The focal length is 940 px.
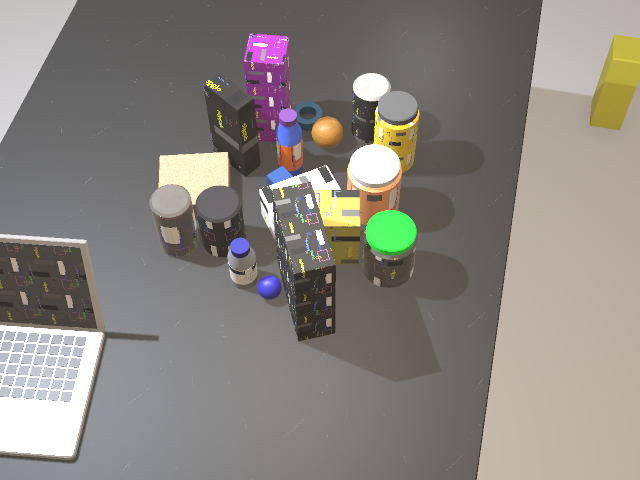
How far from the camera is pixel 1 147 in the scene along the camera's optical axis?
171.0 centimetres

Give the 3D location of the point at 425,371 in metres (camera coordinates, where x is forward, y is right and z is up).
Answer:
(1.451, 0.164, -0.204)

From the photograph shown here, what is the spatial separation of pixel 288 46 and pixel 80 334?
0.58 meters

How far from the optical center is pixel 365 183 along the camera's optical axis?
151.0cm

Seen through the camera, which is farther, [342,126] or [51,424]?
[342,126]

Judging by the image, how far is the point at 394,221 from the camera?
4.839 feet

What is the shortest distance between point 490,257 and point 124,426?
65.1 centimetres

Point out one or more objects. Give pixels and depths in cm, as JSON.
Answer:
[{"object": "jar", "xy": [389, 249], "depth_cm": 144.6}]

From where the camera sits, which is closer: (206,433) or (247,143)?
(206,433)

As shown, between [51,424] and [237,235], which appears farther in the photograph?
[237,235]

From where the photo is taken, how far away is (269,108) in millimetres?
1635

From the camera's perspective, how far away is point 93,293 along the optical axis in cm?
142.2

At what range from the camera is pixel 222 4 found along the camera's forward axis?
1916 mm

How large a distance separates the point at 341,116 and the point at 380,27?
0.815 ft

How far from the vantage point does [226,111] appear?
1553 mm

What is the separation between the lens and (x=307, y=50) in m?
1.84

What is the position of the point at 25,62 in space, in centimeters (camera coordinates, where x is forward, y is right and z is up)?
(302.0, -95.0, 57.3)

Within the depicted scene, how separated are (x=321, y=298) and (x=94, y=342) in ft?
1.23
